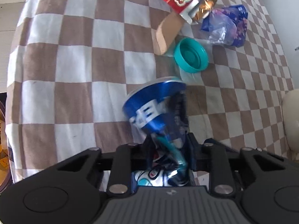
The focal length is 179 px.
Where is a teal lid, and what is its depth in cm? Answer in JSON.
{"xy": [190, 54], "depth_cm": 24.1}
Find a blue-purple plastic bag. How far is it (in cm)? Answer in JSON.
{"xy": [226, 26], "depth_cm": 23.0}
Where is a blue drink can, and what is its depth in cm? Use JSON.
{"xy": [157, 110], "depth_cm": 11.6}
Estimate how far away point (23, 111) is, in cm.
11.7
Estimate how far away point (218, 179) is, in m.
0.067
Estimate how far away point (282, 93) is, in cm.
42.4
